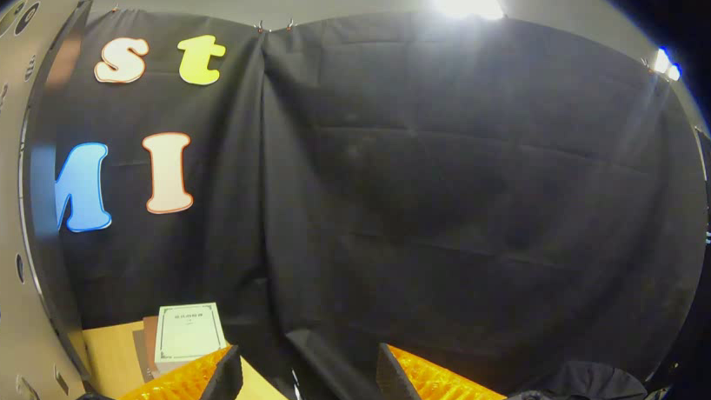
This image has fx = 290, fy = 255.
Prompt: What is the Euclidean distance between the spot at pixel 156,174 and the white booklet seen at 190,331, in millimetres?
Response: 607 mm

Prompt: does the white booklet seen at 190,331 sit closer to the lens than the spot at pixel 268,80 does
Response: yes

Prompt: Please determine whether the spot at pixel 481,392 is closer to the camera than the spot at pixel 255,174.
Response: yes

